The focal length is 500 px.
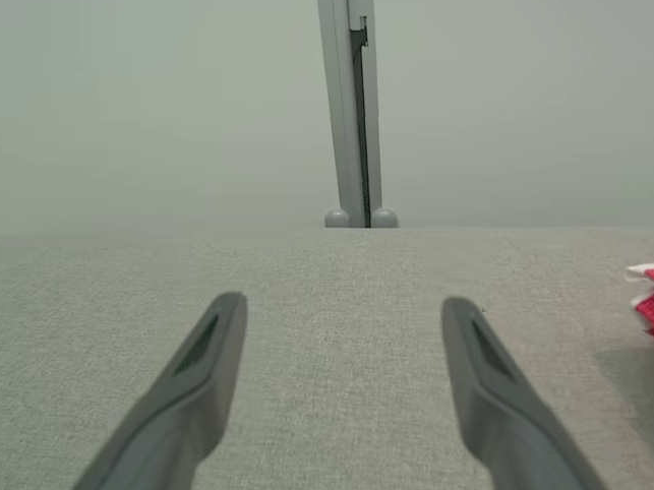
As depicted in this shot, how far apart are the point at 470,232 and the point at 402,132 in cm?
27.9

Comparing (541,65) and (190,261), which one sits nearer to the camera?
(190,261)

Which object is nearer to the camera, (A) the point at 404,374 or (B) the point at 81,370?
(A) the point at 404,374

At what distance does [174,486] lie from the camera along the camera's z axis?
0.07m

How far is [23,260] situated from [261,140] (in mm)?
357

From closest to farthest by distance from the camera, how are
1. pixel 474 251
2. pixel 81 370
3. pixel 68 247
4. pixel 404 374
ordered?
1. pixel 404 374
2. pixel 81 370
3. pixel 474 251
4. pixel 68 247

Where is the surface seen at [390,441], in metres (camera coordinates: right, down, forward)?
(0.030, 0.095, 0.233)

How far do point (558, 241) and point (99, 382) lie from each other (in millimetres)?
349

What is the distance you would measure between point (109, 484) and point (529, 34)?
25.29 inches

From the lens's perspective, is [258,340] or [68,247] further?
[68,247]

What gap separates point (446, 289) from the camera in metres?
0.34

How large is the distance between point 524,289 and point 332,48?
43.3 centimetres

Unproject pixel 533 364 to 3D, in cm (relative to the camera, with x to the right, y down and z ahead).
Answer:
(11.5, 6.6, 26.7)

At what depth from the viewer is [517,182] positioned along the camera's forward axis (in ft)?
2.20

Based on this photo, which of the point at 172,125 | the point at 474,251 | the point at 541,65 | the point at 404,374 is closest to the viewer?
the point at 404,374

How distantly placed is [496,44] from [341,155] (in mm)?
241

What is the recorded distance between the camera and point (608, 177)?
639mm

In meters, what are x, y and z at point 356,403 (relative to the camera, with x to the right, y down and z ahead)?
(0.015, 0.083, 0.256)

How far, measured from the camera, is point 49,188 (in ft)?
2.75

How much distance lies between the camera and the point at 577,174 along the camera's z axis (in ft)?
2.12

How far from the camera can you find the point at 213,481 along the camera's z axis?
0.23 meters

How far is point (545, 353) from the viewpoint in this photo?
10.75 inches

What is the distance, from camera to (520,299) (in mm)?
322
